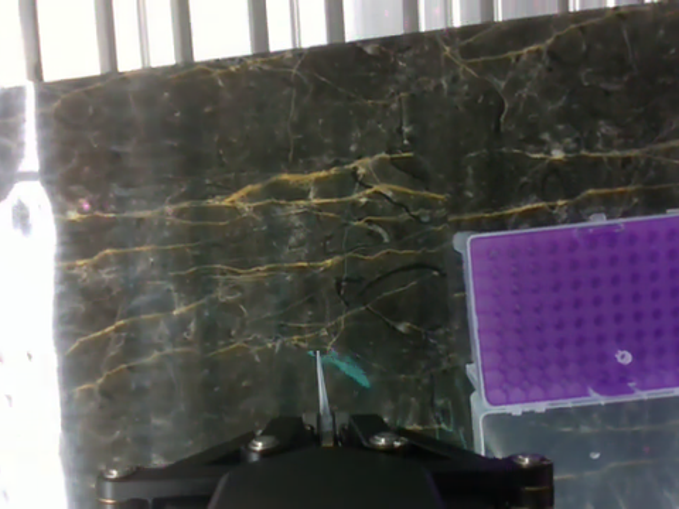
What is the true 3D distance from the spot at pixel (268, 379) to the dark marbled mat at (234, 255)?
7.0 cm

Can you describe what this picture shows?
A black gripper with a thin pointed tip hovers over a dark veined surface, with a purple rack full of small holes in a clear case on the right.

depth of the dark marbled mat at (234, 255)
34.2 cm

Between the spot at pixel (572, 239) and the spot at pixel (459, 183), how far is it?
6.8 cm

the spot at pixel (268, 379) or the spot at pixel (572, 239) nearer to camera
the spot at pixel (572, 239)

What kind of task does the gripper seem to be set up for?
Lab handling, likely with pipette tips

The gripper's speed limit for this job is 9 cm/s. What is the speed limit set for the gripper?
9 cm/s

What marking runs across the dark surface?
Golden, marble-like veins

